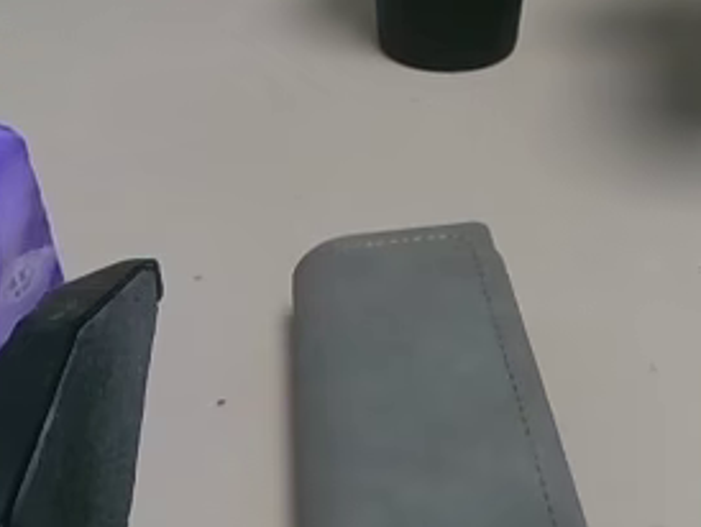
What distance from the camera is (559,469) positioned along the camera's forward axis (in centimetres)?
21.2

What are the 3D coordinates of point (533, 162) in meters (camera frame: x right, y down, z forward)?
(0.067, -0.037, 0.361)

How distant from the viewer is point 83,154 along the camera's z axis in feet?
1.232

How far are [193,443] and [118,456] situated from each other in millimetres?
155

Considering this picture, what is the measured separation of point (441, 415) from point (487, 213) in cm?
12.6

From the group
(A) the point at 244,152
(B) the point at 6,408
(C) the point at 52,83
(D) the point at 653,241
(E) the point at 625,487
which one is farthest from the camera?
(C) the point at 52,83

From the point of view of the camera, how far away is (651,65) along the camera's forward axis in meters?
0.419

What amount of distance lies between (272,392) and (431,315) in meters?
0.051

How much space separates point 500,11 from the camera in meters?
0.410

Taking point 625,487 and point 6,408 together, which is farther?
point 625,487

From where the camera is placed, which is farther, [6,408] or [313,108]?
[313,108]

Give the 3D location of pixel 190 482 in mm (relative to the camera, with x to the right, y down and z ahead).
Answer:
(-39, 53, 248)

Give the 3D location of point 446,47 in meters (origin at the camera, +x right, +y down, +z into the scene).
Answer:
(0.040, -0.090, 0.413)

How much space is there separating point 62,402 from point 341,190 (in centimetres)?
26.1

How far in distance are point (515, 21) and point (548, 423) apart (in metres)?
0.248

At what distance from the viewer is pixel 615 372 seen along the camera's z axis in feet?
0.896

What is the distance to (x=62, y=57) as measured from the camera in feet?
1.460

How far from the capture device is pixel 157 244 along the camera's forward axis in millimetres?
329

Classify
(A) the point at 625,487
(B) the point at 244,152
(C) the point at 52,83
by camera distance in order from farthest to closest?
1. (C) the point at 52,83
2. (B) the point at 244,152
3. (A) the point at 625,487

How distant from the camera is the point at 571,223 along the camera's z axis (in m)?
0.330

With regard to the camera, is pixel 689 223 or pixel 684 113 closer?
pixel 689 223

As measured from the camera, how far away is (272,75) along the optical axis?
0.422 metres

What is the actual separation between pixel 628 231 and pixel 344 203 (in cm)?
9.5
